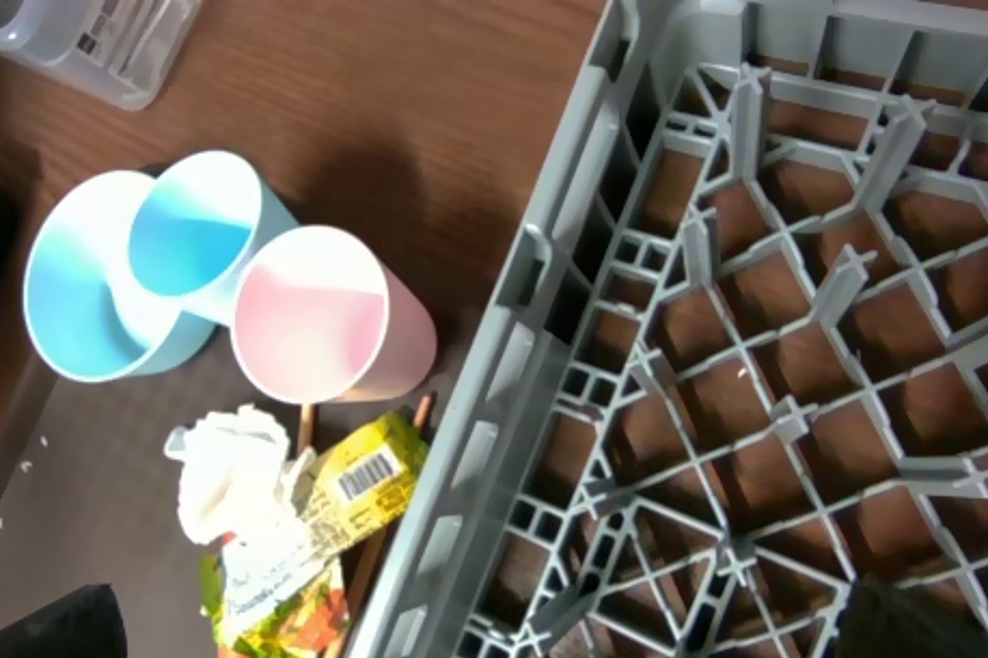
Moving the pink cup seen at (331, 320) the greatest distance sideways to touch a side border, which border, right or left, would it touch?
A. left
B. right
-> B
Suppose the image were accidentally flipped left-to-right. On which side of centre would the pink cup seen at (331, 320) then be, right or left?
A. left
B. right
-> B
